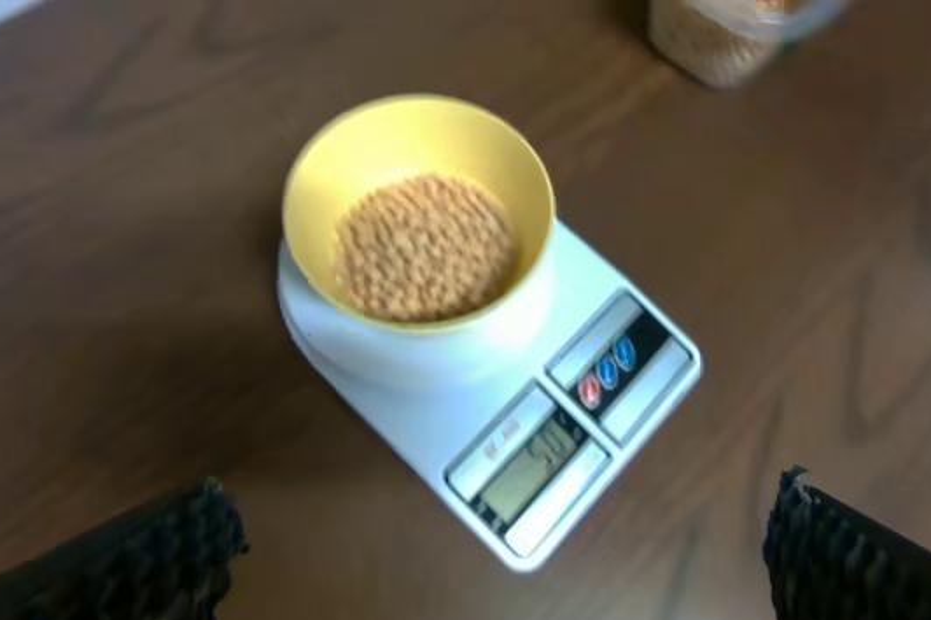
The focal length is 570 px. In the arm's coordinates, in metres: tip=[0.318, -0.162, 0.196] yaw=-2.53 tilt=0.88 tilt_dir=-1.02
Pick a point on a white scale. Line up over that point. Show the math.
White scale: at (522, 440)
Going straight down, the gripper lands at: (474, 552)
Offset right in the image ≈ 0.022 m
Offset up in the image ≈ 0.051 m
Image right, in the arm's axes = (cos(yaw), sin(yaw)) = (cos(-2.53), sin(-2.53)) = (-0.819, -0.574)
Image up, in the arm's axes = (-sin(yaw), cos(yaw)) = (0.574, -0.819)
Move = offset right × image right + offset up × image up = 0.022 × (-0.819, -0.574) + 0.051 × (0.574, -0.819) = (0.011, -0.054) m
New position = tip + move = (0.318, -0.162) + (0.011, -0.054) = (0.329, -0.216) m
Distance to move = √(0.011² + (-0.054)²) = 0.055 m
Lined up to begin with (within 0.02 m)? 0.055 ≥ 0.02, so no
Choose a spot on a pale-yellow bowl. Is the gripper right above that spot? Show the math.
Pale-yellow bowl: at (412, 133)
Going straight down, the gripper lands at: (474, 552)
Offset right in the image ≈ -0.039 m
Offset up in the image ≈ 0.192 m
Image right, in the arm's axes = (cos(yaw), sin(yaw)) = (cos(-2.53), sin(-2.53)) = (-0.819, -0.574)
Image up, in the arm's axes = (-sin(yaw), cos(yaw)) = (0.574, -0.819)
Move = offset right × image right + offset up × image up = -0.039 × (-0.819, -0.574) + 0.192 × (0.574, -0.819) = (0.142, -0.135) m
New position = tip + move = (0.318, -0.162) + (0.142, -0.135) = (0.460, -0.297) m
Distance to move = √(0.142² + (-0.135)²) = 0.196 m
Lined up (within 0.02 m)? 0.196 ≥ 0.02, so no
